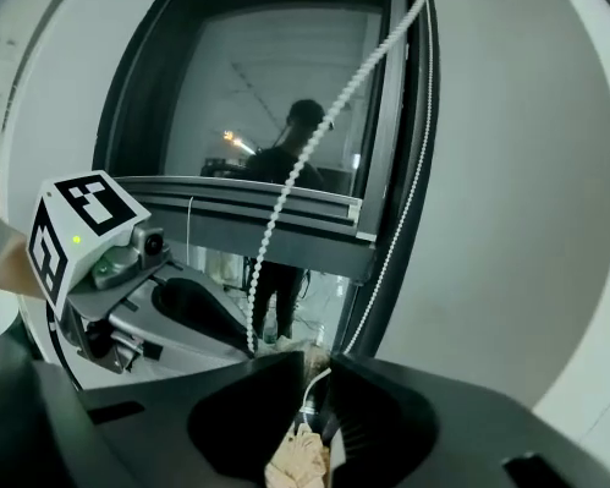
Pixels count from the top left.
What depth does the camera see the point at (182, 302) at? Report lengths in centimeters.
14.8 cm
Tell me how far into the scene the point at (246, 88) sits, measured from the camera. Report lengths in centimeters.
32.0 cm
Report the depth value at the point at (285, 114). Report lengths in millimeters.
314 mm
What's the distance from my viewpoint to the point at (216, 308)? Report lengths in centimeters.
15.1 cm
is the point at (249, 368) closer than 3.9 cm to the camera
Nope
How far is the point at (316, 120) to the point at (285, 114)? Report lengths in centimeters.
6.2 cm
